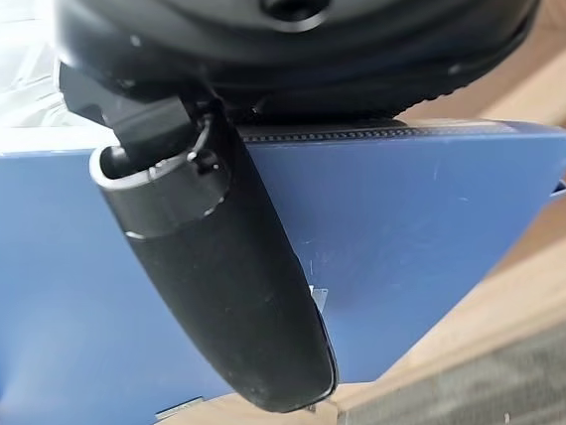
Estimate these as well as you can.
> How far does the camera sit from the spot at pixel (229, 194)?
63mm.
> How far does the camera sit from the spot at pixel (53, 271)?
102mm.
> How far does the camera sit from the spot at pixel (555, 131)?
90mm.
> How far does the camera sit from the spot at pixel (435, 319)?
139mm.
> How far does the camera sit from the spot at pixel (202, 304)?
73mm.
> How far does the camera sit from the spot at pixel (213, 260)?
67mm.
